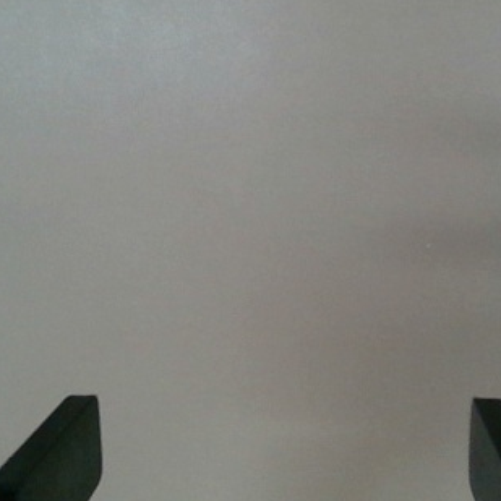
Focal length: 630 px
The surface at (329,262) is 0.000 m above the tabletop.
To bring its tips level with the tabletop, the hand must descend 0.430 m.
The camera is 0.578 m above the tabletop.
